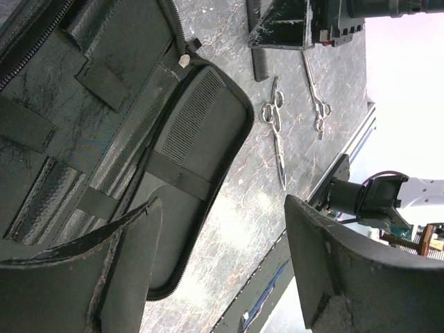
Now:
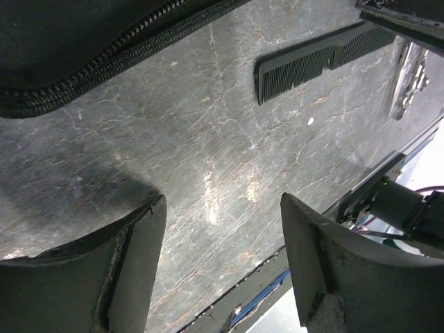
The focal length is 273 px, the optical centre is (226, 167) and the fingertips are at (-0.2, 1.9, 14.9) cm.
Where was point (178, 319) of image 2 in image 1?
[200, 331]
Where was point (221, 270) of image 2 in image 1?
[218, 291]
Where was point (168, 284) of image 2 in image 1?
[183, 310]
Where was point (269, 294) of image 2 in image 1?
[267, 297]
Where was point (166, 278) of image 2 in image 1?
[181, 307]
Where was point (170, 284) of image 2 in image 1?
[185, 310]
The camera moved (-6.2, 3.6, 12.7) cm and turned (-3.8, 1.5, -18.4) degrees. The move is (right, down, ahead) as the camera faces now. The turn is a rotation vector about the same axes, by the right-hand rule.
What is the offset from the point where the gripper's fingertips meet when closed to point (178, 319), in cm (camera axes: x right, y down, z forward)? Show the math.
Match in image 1: (200, 331)
Lens distortion: small
With the camera's turn undone = (200, 331) rotated by (3.8, -1.5, 18.4) degrees = (148, 291)
Parallax in x = 148 - 178 = -30 px
Pixels from centre = 148 - 226 = -78 px
Depth = (focal length * move right - pixels from centre * move ahead) / parallax = (273 * (-6.2) - (-78) * 12.7) / (-30) = (-1692.6 - (-990.6)) / (-30) = -702 / (-30) = 23.4 cm
Right of the camera = (x - centre x) * depth / focal length = (178 - 226) * 23.4 / 273 = -4.1 cm
Down from the camera = (y - centre y) * depth / focal length = (319 - 167) * 23.4 / 273 = 13.0 cm
Offset = (right, down, depth) - fingertips = (-4.1, 13.0, 23.4) - (-0.2, 1.9, 14.9) = (-3.9, 11.1, 8.5) cm
Between the fingers? no
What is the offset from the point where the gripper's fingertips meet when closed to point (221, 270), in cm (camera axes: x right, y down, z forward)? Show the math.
Match in image 1: (218, 291)
Lens distortion: small
With the camera's turn undone = (218, 291) rotated by (3.8, -1.5, 18.4) degrees = (176, 261)
Parallax in x = 176 - 221 = -45 px
Pixels from centre = 176 - 226 = -50 px
Depth = (focal length * move right - pixels from centre * move ahead) / parallax = (273 * (-6.2) - (-50) * 12.7) / (-45) = (-1692.6 - (-635)) / (-45) = -1057.6 / (-45) = 23.5 cm
Right of the camera = (x - centre x) * depth / focal length = (221 - 226) * 23.5 / 273 = -0.4 cm
Down from the camera = (y - centre y) * depth / focal length = (270 - 167) * 23.5 / 273 = 8.9 cm
Offset = (right, down, depth) - fingertips = (-0.4, 8.9, 23.5) - (-0.2, 1.9, 14.9) = (-0.2, 7.0, 8.6) cm
Between the fingers? no
